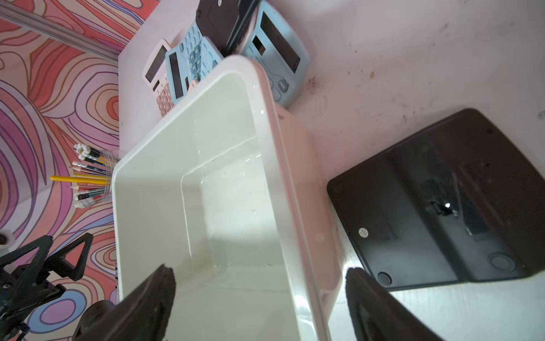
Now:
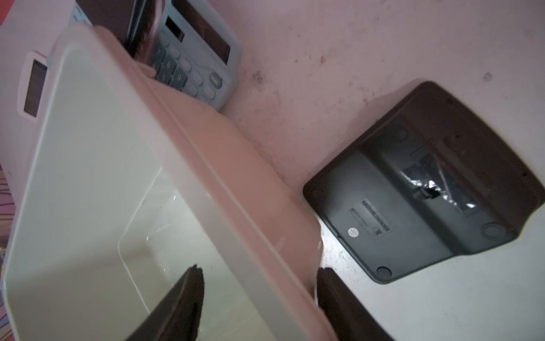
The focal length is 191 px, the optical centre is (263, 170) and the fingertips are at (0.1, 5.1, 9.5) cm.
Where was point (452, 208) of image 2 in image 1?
[462, 229]
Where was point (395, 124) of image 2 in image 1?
[424, 140]
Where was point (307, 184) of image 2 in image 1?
[332, 180]
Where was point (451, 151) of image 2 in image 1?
[471, 176]
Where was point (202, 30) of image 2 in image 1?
[279, 46]
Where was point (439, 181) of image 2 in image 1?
[453, 200]
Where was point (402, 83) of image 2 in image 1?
[445, 106]
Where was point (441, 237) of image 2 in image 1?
[448, 258]
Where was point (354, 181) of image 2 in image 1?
[373, 184]
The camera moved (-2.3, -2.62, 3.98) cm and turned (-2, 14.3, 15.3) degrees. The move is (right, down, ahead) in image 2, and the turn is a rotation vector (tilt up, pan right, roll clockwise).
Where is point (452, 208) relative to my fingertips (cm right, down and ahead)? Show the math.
In image 1: (462, 229)
Lens distortion: small
Corrected for the turn = (462, 229) rotated by (2, -14.3, -15.3) degrees = (387, 173)
Disparity in x = 387 - 452 = -65 px
Pixels from centre = 387 - 263 = 124 px
Depth = (focal length × move right - pixels from centre × move ahead) / disparity = (191 × (-2.3) - 124 × 3.98) / (-65) = (-439.3 - 493.52) / (-65) = -932.82 / (-65) = 14.4 cm
Right of the camera ≈ 14.4 cm
Down from the camera ≈ 2.7 cm
From the fingertips = (right, down, depth) - fingertips = (14.4, 2.7, 14.4) - (0.1, 5.1, 9.5) = (14.3, -2.4, 4.9) cm
Would closing now pinch that exact spot? no
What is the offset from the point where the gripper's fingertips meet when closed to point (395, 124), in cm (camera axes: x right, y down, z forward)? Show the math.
In image 1: (424, 140)
Lens distortion: small
Corrected for the turn = (424, 140) rotated by (2, -14.3, -15.3) degrees = (345, 108)
Disparity in x = 345 - 395 = -50 px
Pixels from centre = 345 - 263 = 82 px
Depth = (focal length × move right - pixels from centre × move ahead) / disparity = (191 × (-2.3) - 82 × 3.98) / (-50) = (-439.3 - 326.36) / (-50) = -765.66 / (-50) = 15.3 cm
Right of the camera ≈ 10.6 cm
Down from the camera ≈ -3.5 cm
From the fingertips = (right, down, depth) - fingertips = (10.6, -3.5, 15.3) - (0.1, 5.1, 9.5) = (10.5, -8.6, 5.8) cm
Would closing now pinch that exact spot? no
